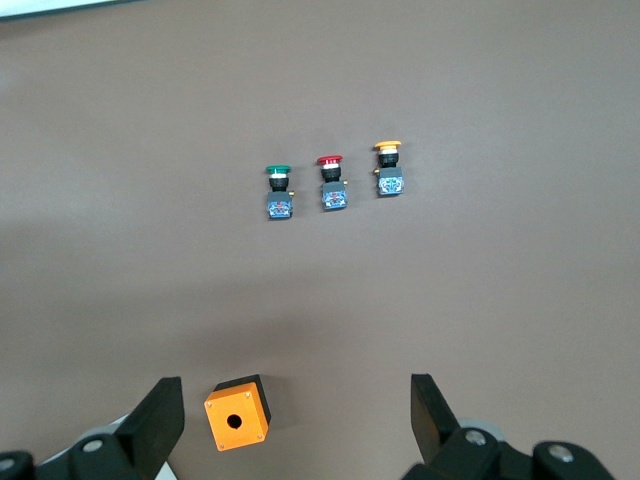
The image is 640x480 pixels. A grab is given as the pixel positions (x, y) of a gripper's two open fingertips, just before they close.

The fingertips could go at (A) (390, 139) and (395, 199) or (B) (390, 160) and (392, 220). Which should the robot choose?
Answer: A

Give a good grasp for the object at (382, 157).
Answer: [[367, 171], [406, 168]]

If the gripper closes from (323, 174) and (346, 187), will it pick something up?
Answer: No

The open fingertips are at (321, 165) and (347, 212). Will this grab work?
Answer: No

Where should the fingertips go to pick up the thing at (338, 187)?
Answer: [[316, 185], [350, 180]]

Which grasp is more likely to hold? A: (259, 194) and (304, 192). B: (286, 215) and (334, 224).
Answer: A

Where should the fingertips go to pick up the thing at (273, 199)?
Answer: [[263, 192], [300, 191]]

